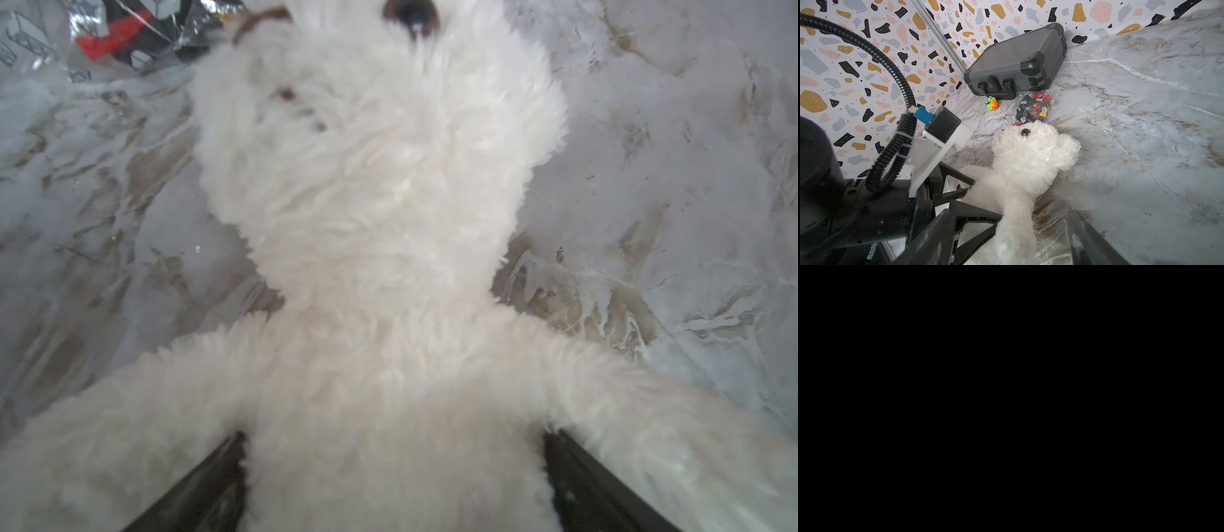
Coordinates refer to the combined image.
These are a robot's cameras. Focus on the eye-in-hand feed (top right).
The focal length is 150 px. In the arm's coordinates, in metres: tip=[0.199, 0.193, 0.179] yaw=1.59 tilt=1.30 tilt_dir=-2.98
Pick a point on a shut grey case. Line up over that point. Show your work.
Shut grey case: at (1015, 62)
Spot straight below the gripper: (1065, 256)
Error right in the picture ≈ -0.005 m
Error up in the picture ≈ 0.390 m
Picture right, in the arm's axes = (cos(yaw), sin(yaw)) = (cos(1.59), sin(1.59)) = (-0.019, 1.000)
Picture up, in the arm's axes = (-sin(yaw), cos(yaw)) = (-1.000, -0.019)
Move = error right * picture right + error up * picture up = -0.005 * (-0.019, 1.000) + 0.390 * (-1.000, -0.019) = (-0.390, -0.012) m
Target = tip + move = (0.199, 0.193) + (-0.390, -0.012) = (-0.191, 0.181) m
Length of the move = sqrt((-0.390)^2 + (-0.012)^2) = 0.390 m
Lined up before moving (within 0.02 m)? 0.390 >= 0.02, so no
